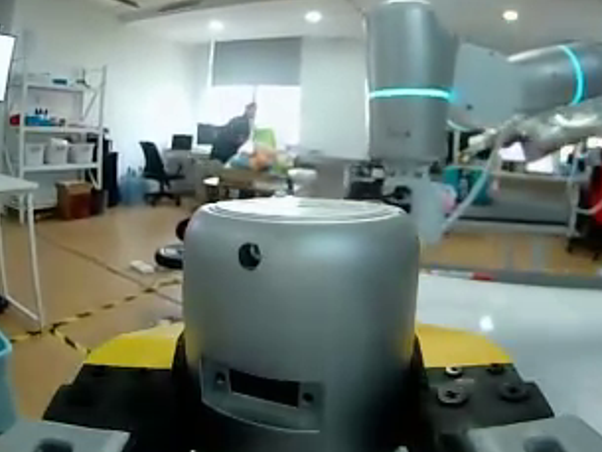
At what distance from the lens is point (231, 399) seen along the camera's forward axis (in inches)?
3.19

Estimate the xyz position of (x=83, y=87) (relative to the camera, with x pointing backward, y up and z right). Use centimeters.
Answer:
(-435.4, 156.1, -264.1)

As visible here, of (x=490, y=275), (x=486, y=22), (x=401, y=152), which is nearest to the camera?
(x=401, y=152)

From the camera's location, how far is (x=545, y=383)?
387mm

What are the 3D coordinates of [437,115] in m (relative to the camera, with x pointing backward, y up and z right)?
(-0.439, 0.120, 0.153)

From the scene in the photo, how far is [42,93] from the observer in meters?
4.021

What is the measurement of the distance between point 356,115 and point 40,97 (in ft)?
12.664

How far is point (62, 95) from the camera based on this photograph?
4.282 metres

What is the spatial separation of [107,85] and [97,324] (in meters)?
3.883

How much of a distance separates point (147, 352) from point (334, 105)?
5.219 metres

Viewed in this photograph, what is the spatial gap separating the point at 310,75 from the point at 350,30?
78.1cm

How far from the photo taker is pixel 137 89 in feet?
16.955

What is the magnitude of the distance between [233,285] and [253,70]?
5.673 metres

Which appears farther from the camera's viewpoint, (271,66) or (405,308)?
(271,66)

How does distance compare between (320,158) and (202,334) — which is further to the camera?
(320,158)

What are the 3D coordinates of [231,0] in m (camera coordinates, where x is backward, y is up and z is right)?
(-4.120, 2.475, -0.789)

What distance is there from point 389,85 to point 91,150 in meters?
4.914

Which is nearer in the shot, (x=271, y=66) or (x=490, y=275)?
(x=490, y=275)

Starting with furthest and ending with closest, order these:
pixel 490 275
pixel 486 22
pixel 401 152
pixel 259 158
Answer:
pixel 486 22
pixel 259 158
pixel 490 275
pixel 401 152

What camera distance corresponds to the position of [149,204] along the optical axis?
528.3cm

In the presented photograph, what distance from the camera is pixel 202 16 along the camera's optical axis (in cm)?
455.3

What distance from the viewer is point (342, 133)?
5094 millimetres

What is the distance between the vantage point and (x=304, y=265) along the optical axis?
0.075 meters
